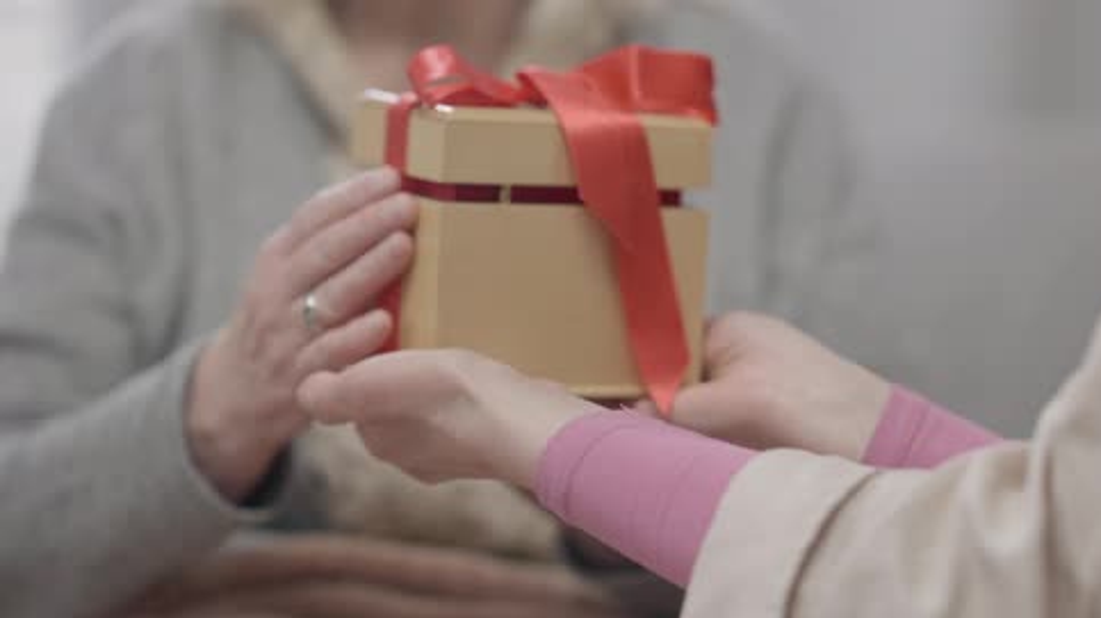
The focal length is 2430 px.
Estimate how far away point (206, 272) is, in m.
1.401
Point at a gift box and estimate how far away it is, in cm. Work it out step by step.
Position in the image: (548, 229)
Endpoints: (370, 92), (698, 352)
Size in the image = √((698 - 370)² + (352 - 92)²) = 419 px
True size ≈ 18.0 cm
Depth = focal length × true size / size in the image = 2430 × 18.0 / 419 = 104.4 cm
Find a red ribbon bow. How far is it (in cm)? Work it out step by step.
Position in the image: (596, 165)
Endpoints: (445, 46), (687, 366)
Size in the image = √((687 - 445)² + (366 - 46)²) = 401 px
True size ≈ 17.5 cm
Depth = focal length × true size / size in the image = 2430 × 17.5 / 401 = 106.0 cm
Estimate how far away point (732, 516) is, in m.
0.879
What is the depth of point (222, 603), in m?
1.280
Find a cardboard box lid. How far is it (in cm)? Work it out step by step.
Position in the image: (516, 144)
Endpoints: (352, 135), (707, 158)
Size in the image = √((707 - 352)² + (158 - 135)²) = 356 px
True size ≈ 15.0 cm
Depth = focal length × true size / size in the image = 2430 × 15.0 / 356 = 102.4 cm
